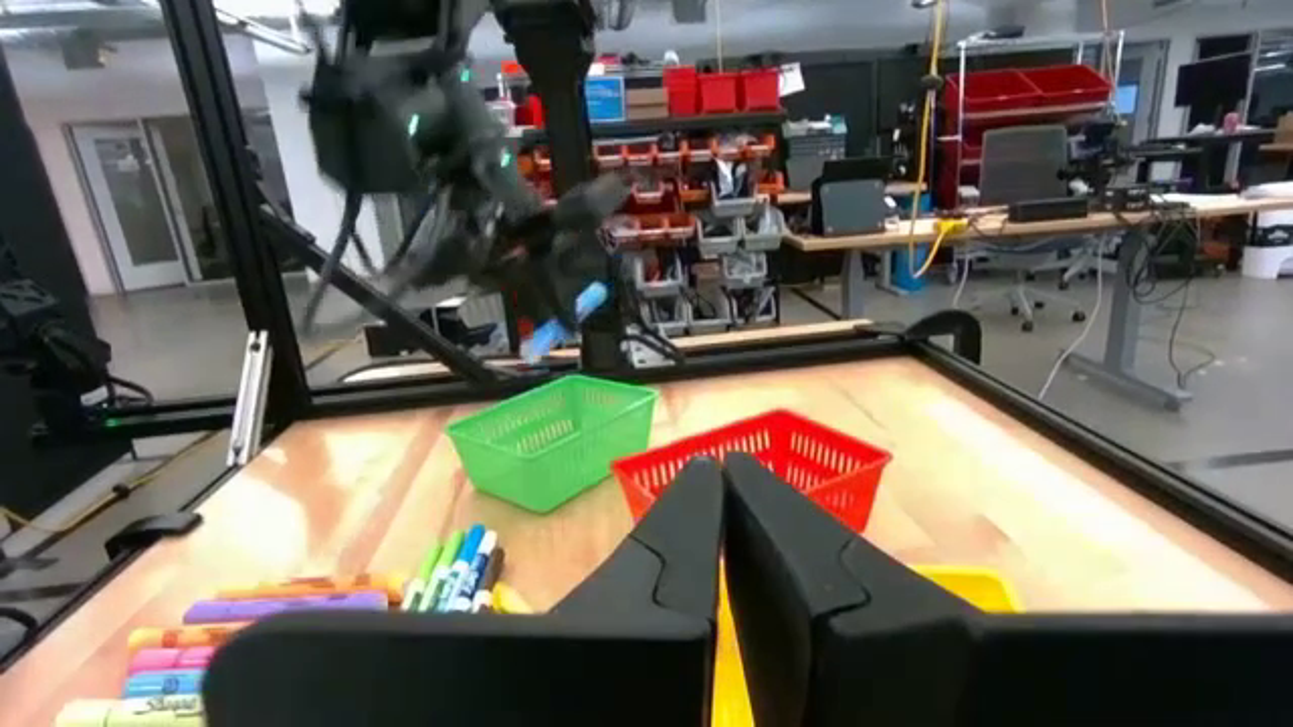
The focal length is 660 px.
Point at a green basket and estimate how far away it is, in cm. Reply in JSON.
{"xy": [580, 435], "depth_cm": 49.6}
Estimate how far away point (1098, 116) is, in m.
3.422
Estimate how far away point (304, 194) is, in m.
4.455
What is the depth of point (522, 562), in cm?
43.3
